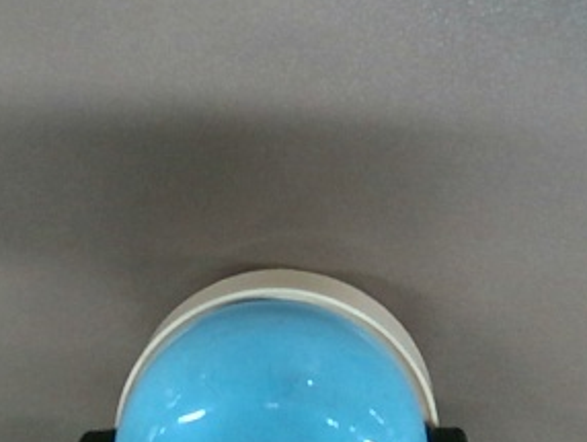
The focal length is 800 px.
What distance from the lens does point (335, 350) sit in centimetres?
13.8

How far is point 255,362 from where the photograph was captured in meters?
0.136

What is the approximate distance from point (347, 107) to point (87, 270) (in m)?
0.068

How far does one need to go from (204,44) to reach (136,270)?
52mm

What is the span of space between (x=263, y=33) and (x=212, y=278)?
5.4cm

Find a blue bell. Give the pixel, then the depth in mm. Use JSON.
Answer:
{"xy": [271, 430], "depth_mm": 131}

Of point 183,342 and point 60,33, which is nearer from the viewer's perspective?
point 183,342

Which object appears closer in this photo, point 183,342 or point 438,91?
point 183,342

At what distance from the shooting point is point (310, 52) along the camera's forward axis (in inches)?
6.45

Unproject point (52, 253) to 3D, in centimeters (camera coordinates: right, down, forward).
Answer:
(-5.3, 0.7, 17.7)

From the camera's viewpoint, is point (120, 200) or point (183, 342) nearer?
point (183, 342)

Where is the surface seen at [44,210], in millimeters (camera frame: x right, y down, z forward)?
(-54, -2, 175)

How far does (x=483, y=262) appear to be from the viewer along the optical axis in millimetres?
172

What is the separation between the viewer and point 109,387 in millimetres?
184

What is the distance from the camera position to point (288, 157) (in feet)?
0.556

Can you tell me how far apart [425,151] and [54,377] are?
0.098 metres

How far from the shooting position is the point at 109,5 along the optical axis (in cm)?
16.4

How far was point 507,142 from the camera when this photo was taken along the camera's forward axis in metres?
0.166
